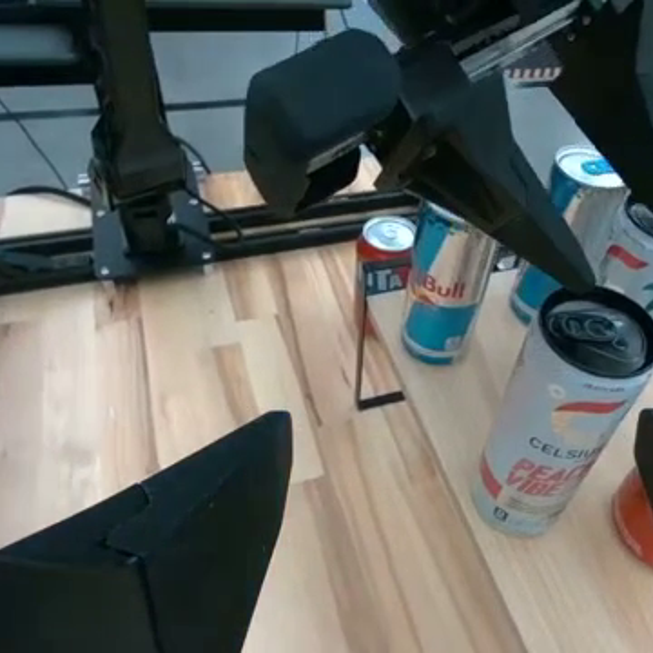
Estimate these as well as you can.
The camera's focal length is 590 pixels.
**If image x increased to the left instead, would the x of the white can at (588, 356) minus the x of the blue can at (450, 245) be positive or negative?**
negative

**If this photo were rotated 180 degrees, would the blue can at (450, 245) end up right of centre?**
no

